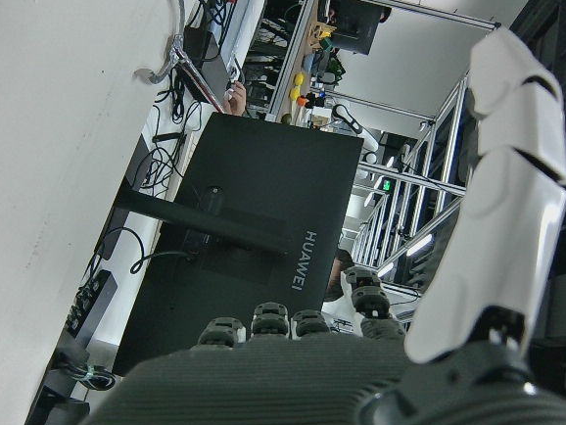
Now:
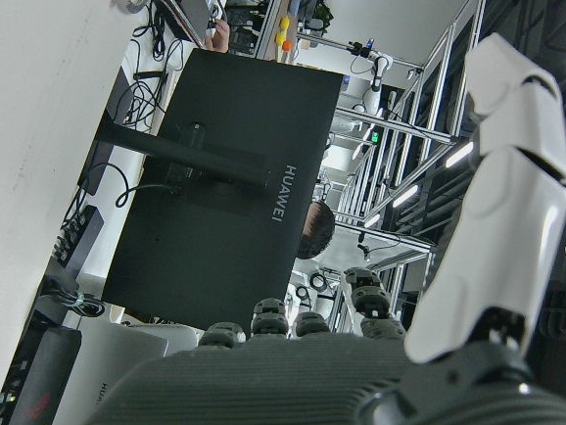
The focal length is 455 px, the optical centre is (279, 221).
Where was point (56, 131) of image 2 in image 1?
[73, 205]
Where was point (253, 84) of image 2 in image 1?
[272, 148]
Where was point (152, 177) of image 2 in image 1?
[168, 244]
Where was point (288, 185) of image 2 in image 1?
[308, 252]
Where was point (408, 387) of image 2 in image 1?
on the gripper
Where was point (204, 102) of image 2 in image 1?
[222, 166]
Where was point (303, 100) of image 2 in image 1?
[323, 164]
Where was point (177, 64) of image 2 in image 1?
[195, 124]
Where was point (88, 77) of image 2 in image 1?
[108, 149]
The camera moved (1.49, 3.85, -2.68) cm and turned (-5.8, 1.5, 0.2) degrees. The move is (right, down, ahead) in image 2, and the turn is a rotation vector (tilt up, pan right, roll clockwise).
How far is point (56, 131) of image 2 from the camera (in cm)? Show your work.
Match in image 1: (73, 205)
Lens distortion: small
Corrected for the turn = (73, 205) rotated by (5.8, -1.5, -0.2) degrees = (56, 159)
Parallax in y = 159 - 131 = 28 px
Pixels from centre = 159 - 221 = -62 px
Depth = (focal length * move down - pixels from centre * move ahead) / parallax = (455 * 3.85 - (-62) * (-2.68)) / 28 = (1751.75 - 166.16) / 28 = 1585.59 / 28 = 56.6 cm
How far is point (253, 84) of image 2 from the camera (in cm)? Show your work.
Match in image 1: (272, 148)
Lens distortion: small
Corrected for the turn = (272, 148) rotated by (5.8, -1.5, -0.2) degrees = (259, 100)
Parallax in y = 100 - 84 = 16 px
Pixels from centre = 100 - 221 = -121 px
Depth = (focal length * move down - pixels from centre * move ahead) / parallax = (455 * 3.85 - (-121) * (-2.68)) / 16 = (1751.75 - 324.28) / 16 = 1427.47 / 16 = 89.2 cm
